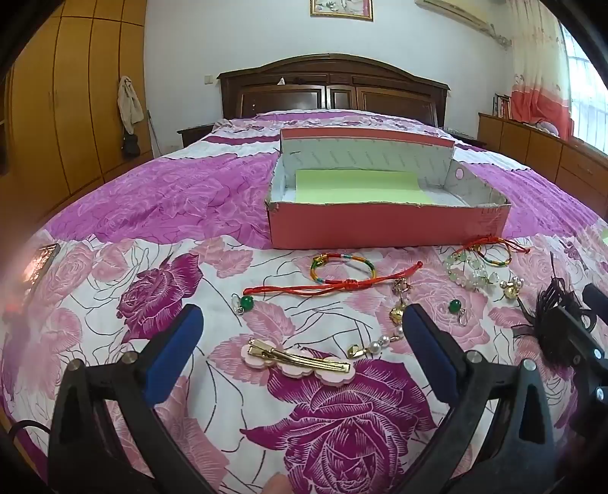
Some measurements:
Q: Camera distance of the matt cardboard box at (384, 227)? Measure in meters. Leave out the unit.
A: 0.196
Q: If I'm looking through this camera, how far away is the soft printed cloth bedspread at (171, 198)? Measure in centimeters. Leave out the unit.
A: 31.5
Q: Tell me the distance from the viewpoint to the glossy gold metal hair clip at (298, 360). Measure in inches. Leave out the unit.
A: 4.7
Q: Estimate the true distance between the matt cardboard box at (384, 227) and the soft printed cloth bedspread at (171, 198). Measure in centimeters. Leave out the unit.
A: 30.1
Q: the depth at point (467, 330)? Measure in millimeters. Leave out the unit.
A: 126
